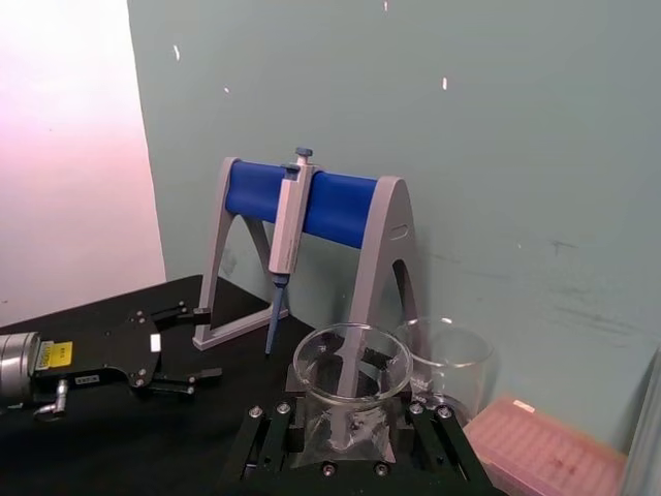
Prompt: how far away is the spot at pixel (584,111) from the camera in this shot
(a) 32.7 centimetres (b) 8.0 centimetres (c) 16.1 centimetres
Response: a

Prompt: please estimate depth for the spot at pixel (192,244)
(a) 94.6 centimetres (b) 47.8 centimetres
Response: a

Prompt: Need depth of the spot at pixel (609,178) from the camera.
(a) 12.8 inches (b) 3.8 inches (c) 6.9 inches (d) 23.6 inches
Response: a

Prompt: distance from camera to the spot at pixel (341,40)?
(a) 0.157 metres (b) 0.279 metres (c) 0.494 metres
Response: c

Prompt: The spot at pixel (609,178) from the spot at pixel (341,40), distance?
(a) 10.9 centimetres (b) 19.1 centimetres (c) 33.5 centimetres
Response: c

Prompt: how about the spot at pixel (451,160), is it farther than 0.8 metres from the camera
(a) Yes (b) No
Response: b

